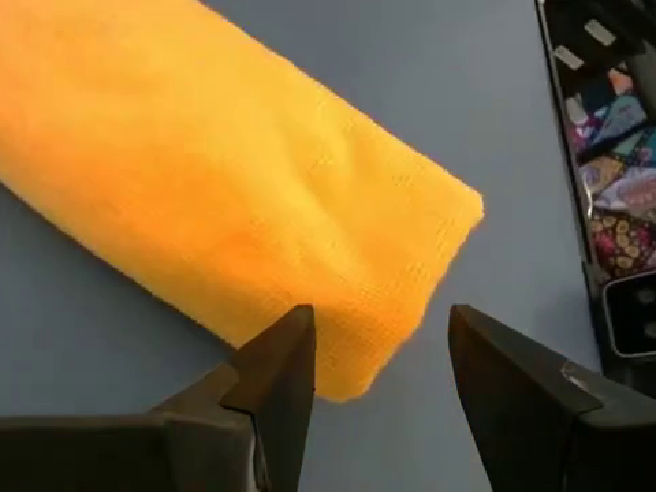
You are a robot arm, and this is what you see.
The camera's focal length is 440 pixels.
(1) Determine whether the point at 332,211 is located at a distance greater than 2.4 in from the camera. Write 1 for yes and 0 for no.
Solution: 1
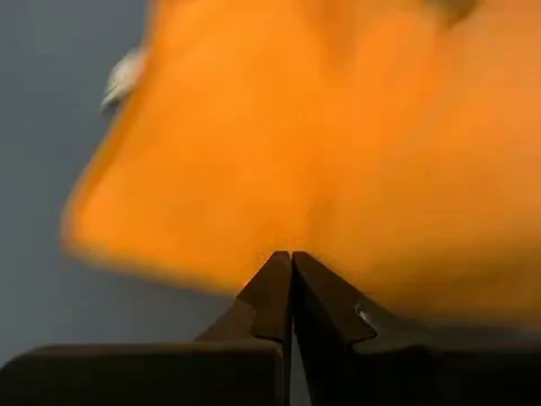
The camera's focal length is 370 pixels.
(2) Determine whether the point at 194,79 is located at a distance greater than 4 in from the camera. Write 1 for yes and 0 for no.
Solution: 1
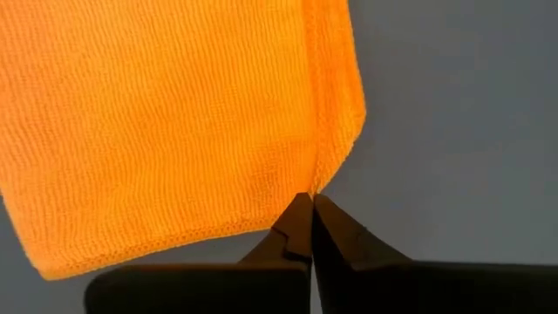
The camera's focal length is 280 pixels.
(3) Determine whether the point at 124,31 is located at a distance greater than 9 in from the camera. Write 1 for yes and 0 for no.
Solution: 0
